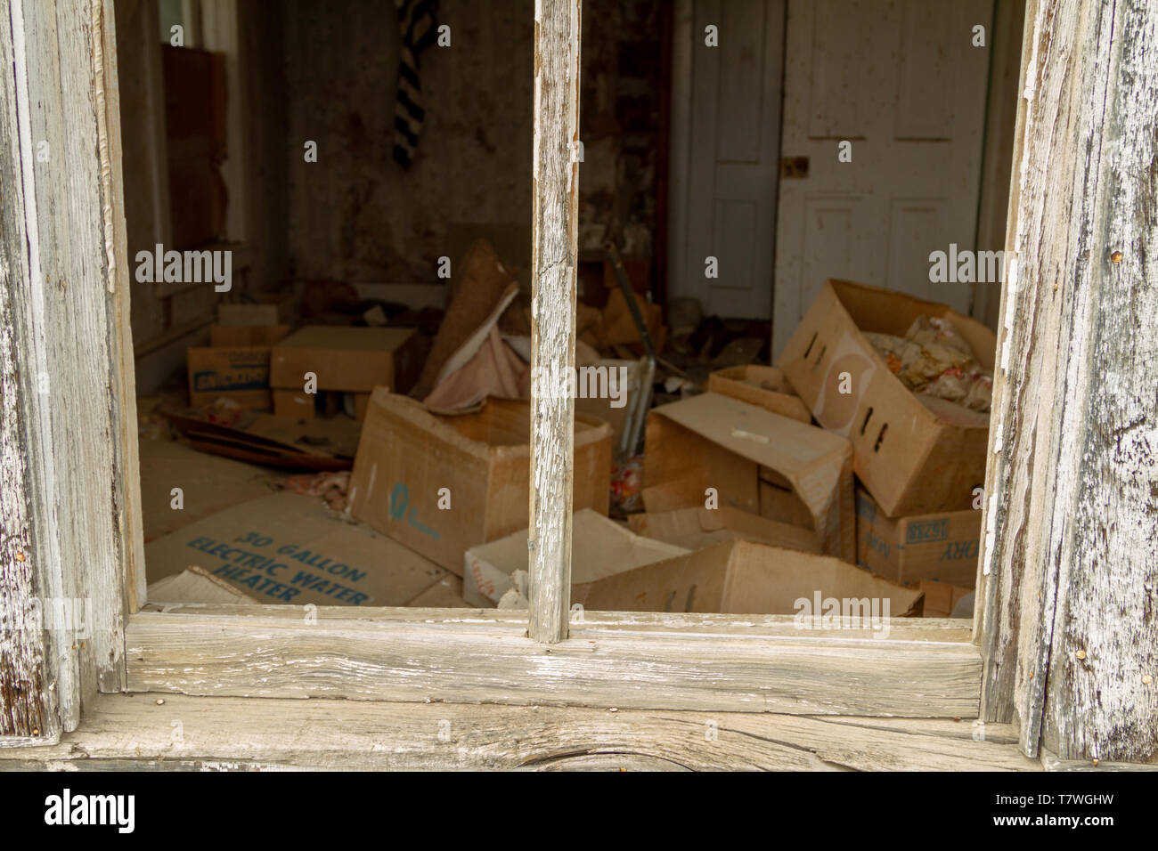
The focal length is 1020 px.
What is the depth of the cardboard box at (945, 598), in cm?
257.4
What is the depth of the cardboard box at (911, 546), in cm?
290.2
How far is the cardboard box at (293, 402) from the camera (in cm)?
481.2
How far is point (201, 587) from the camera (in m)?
2.062
